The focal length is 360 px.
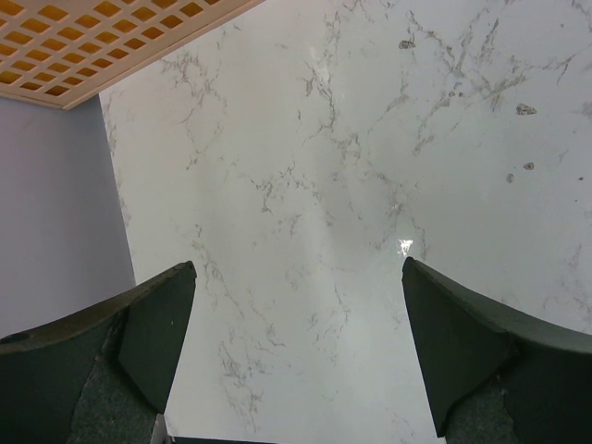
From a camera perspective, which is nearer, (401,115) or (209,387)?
(401,115)

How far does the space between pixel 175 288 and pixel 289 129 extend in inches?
7.22

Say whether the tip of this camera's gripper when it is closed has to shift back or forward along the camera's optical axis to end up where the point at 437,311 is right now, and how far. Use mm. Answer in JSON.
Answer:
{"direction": "back", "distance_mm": 39}

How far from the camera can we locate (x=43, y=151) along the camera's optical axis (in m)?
0.354

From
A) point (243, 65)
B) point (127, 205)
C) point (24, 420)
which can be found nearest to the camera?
point (24, 420)

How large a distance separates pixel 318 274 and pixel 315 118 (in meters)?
0.117

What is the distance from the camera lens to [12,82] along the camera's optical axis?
1.028ft

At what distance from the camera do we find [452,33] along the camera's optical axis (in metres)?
0.228

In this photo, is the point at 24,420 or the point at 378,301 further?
the point at 378,301

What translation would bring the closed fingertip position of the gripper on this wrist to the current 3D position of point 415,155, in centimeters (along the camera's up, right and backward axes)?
(6.4, 7.8, -9.4)

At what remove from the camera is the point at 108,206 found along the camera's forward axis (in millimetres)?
405

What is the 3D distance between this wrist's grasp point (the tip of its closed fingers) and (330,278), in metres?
0.129

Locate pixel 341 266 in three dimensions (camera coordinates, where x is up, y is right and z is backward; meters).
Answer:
(-0.032, 0.030, -0.270)

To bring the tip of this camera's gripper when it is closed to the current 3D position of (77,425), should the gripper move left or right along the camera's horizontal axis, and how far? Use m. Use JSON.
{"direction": "left", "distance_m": 0.044}

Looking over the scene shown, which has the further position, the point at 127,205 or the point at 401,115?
the point at 127,205

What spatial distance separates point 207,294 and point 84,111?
25.5cm

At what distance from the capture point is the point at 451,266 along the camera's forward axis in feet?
0.784

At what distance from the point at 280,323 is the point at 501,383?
0.759 feet

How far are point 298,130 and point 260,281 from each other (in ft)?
0.408

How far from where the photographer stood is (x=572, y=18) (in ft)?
0.667

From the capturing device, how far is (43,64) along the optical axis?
0.298 metres

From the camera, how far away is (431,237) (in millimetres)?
243

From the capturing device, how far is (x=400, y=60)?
242 mm

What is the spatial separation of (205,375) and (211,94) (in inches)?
9.80

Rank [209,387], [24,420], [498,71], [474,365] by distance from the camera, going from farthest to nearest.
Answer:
[209,387], [498,71], [474,365], [24,420]

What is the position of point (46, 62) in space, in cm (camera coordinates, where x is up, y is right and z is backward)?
(13.3, -21.0, -29.5)

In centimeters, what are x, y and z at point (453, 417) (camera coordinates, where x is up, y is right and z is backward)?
(-5.4, 4.2, -10.0)
